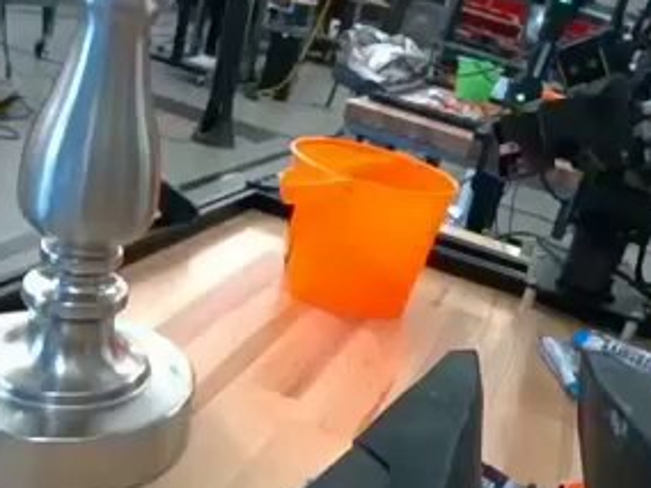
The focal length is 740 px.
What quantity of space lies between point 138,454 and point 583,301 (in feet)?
1.689

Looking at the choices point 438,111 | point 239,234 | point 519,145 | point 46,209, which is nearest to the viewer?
point 46,209

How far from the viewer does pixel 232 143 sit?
507.3 centimetres

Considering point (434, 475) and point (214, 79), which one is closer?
point (434, 475)

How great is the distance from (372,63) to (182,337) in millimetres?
2254

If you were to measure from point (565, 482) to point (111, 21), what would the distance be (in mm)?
360

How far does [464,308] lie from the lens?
0.714 metres

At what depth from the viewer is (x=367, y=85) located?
8.184 ft

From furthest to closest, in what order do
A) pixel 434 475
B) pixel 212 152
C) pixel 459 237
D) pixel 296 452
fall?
1. pixel 212 152
2. pixel 459 237
3. pixel 296 452
4. pixel 434 475

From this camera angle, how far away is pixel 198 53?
6.021 m

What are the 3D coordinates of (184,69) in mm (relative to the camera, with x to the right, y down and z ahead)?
(-1075, -1378, 6223)

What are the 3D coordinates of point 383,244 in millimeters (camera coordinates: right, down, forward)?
(50, 0, 617)

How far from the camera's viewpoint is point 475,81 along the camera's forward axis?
218.0 centimetres

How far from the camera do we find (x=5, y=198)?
3.382m

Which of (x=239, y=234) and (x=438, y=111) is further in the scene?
(x=438, y=111)

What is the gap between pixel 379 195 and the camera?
1.952ft

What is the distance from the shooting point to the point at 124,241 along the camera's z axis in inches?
14.96

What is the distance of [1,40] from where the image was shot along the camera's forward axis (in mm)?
5101

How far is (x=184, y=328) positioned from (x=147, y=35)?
0.251 m

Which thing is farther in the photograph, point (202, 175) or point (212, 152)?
point (212, 152)

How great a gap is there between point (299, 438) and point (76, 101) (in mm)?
222

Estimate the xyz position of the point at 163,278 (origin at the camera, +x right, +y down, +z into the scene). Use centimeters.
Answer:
(-12.6, 2.8, 63.2)

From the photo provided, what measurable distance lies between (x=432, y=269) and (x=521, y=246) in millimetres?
219
